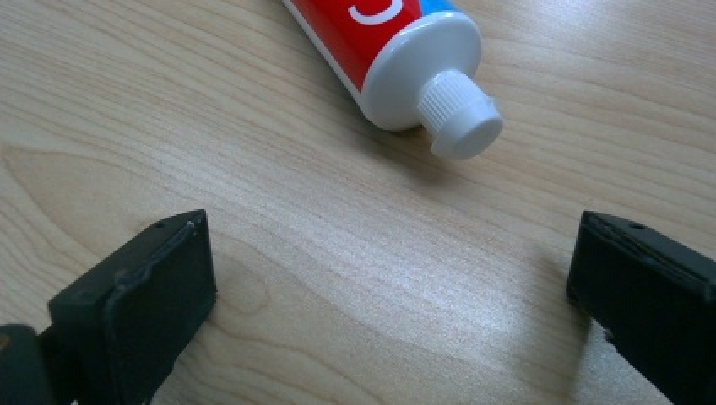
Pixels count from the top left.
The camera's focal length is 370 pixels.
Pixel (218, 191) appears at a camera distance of 0.11 meters.
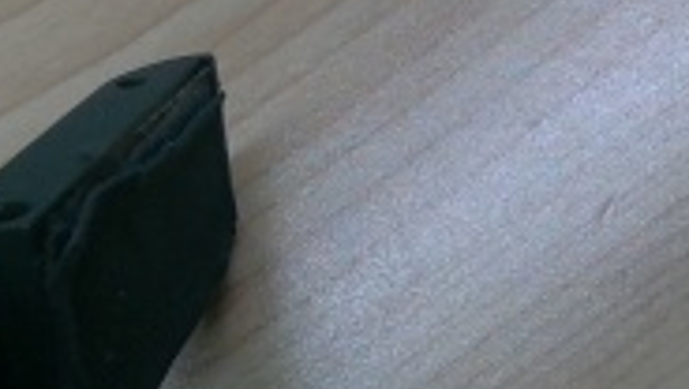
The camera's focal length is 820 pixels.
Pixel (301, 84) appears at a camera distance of 0.11 meters.
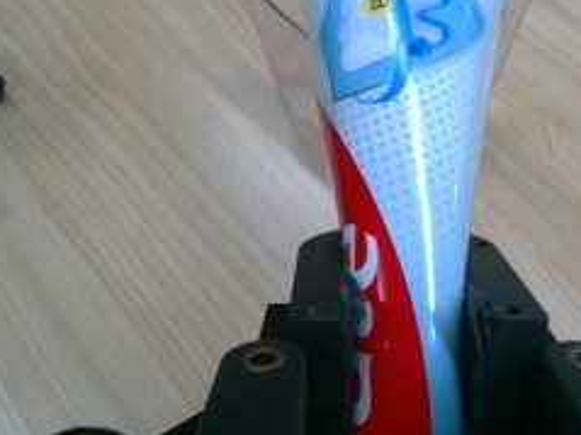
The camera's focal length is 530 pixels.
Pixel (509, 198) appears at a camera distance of 0.27 meters.
